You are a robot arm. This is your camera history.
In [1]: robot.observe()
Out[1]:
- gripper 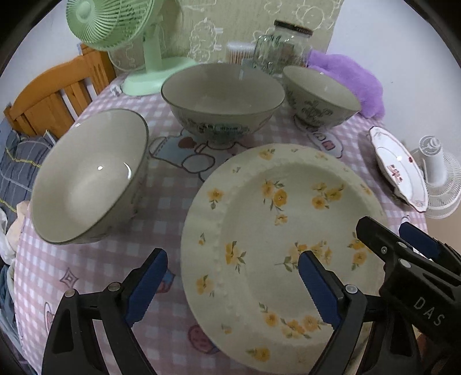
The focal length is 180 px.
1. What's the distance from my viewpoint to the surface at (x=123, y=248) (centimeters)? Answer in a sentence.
The photo places the surface at (x=123, y=248) at a depth of 13.8cm.
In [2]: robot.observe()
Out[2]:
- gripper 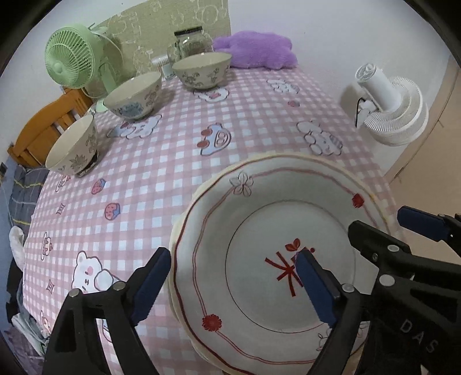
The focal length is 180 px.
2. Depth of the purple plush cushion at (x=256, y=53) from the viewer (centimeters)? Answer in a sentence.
The purple plush cushion at (x=256, y=53) appears at a camera distance of 33.1cm.
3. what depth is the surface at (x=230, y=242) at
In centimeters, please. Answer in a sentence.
From the viewpoint of this photo, the surface at (x=230, y=242) is 13.9cm away.
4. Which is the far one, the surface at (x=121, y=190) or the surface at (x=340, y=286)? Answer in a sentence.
Of the surface at (x=121, y=190) and the surface at (x=340, y=286), the more remote from the camera is the surface at (x=121, y=190).
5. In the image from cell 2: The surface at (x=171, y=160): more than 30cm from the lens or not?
No.
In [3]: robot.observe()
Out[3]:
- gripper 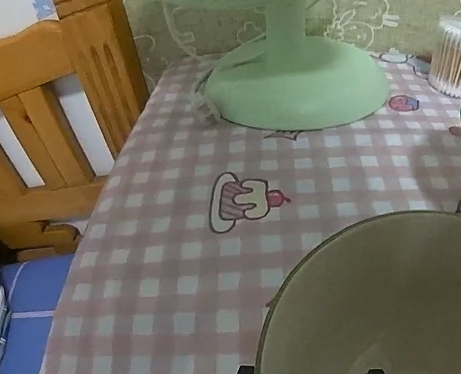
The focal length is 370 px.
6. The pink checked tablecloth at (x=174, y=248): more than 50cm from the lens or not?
No.
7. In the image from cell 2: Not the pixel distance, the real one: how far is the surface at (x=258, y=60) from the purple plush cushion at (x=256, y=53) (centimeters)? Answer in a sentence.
The segment joining the surface at (x=258, y=60) and the purple plush cushion at (x=256, y=53) has a length of 2.0cm.
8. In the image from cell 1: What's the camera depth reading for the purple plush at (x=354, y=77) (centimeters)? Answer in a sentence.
From the lens, the purple plush at (x=354, y=77) is about 23.4cm away.
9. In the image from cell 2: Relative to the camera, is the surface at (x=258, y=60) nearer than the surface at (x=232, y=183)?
No.
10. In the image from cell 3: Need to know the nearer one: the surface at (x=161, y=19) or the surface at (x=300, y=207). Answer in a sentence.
Comparing the surface at (x=161, y=19) and the surface at (x=300, y=207), the smaller distance from the camera belongs to the surface at (x=300, y=207).
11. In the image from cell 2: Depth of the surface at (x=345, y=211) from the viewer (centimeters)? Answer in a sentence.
The estimated depth of the surface at (x=345, y=211) from the camera is 13.5cm.
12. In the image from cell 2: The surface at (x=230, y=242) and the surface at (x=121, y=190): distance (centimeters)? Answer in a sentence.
Measured point to point, the surface at (x=230, y=242) and the surface at (x=121, y=190) are 17.7cm apart.
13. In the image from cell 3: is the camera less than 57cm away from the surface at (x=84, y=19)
Yes.
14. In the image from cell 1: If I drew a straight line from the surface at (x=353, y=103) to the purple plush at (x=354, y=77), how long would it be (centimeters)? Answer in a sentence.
In the real scene, the surface at (x=353, y=103) and the purple plush at (x=354, y=77) are separated by 14.4cm, point to point.
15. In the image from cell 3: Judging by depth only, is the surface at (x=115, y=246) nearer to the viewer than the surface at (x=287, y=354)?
No.
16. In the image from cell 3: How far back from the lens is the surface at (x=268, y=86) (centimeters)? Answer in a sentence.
The photo places the surface at (x=268, y=86) at a depth of 31.1cm.
